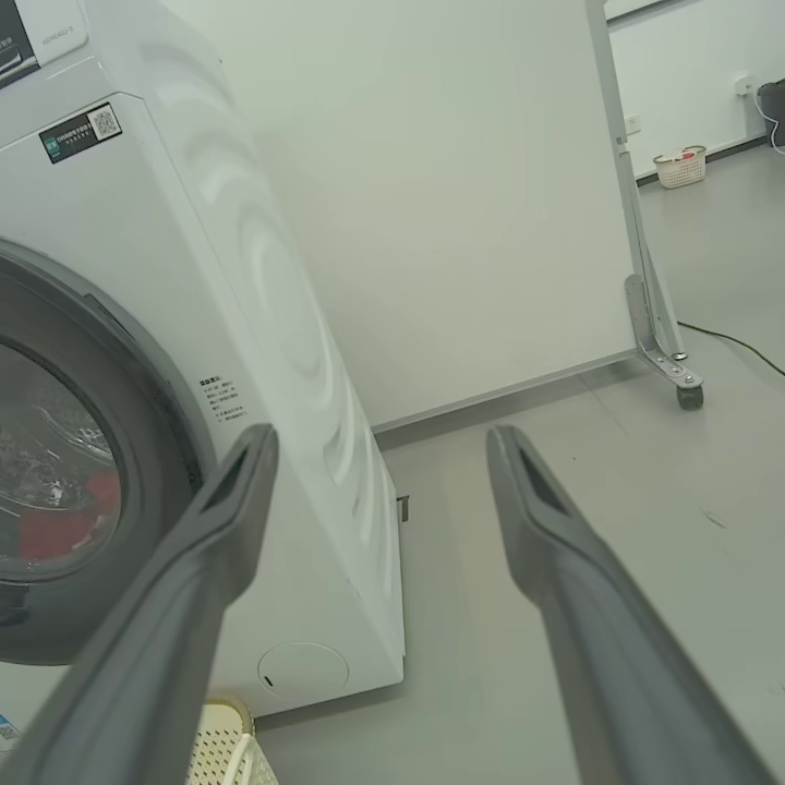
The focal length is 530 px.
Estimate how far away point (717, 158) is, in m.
2.734
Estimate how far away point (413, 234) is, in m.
0.992
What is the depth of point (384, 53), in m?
0.869
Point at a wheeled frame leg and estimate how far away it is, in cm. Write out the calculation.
Pixel: (684, 377)
Endpoints: (625, 290), (695, 409)
Apparent size = √((695 - 625)² + (409 - 290)²) = 138 px
Physical size ≈ 25.7 cm
Distance from the camera = focal length × physical size / apparent size = 530 × 25.7 / 138 = 98.7 cm
